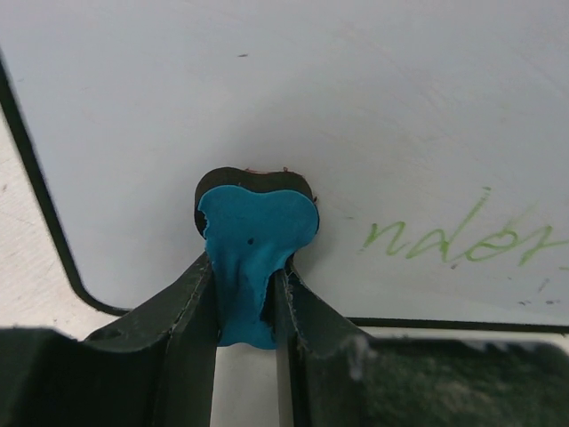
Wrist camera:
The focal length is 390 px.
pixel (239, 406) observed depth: 16.9 cm.
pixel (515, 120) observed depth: 13.0 cm.
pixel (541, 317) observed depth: 18.6 cm.
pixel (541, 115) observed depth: 12.9 cm.
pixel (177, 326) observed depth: 7.7 cm.
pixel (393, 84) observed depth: 12.1 cm.
